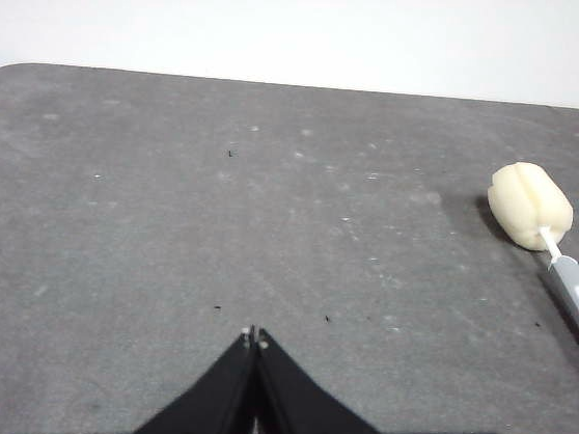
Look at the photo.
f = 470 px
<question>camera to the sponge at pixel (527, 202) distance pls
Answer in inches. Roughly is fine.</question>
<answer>about 15 inches</answer>
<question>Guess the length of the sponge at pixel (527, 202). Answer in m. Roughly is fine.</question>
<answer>about 0.08 meters</answer>
